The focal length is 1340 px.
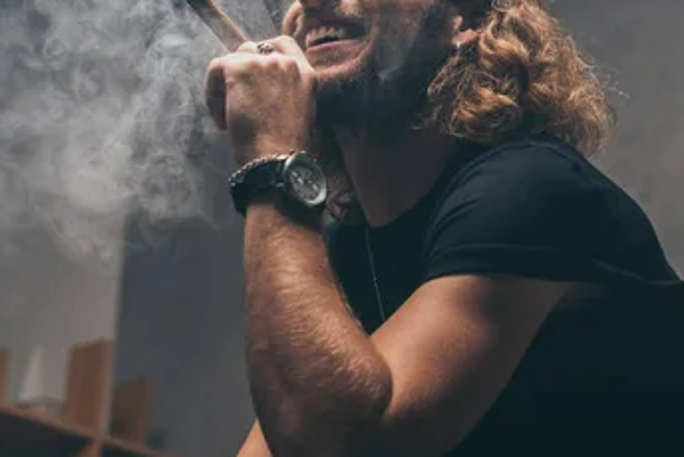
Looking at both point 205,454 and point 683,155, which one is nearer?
point 683,155

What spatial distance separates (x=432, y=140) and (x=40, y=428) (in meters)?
1.59

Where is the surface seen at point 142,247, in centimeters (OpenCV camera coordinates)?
(-52, 5, 352)

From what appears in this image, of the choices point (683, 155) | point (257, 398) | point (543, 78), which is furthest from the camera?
point (683, 155)

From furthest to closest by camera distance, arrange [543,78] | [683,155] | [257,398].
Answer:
[683,155] > [543,78] > [257,398]

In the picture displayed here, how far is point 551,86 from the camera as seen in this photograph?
1.56 meters

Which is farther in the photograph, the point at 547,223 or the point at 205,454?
the point at 205,454

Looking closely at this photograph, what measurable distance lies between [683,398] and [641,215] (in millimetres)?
179

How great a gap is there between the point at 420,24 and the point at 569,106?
218 millimetres

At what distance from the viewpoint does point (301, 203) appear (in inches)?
47.0

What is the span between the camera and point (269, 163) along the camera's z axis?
123 centimetres

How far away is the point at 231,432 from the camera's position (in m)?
3.15

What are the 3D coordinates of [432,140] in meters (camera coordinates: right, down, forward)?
(0.10, -0.10, 1.53)

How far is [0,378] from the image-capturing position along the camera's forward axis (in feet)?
10.5

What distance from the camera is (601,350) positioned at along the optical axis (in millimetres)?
1190

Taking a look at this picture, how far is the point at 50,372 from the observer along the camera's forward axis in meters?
3.47

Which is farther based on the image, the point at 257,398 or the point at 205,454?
the point at 205,454

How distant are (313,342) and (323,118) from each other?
1.80 feet

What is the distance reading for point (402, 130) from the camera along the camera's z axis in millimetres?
1561

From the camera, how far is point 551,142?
1.34 m

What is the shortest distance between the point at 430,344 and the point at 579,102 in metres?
0.57

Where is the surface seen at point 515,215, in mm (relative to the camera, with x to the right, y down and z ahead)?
(149, -11, 1150)

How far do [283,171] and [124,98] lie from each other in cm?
194
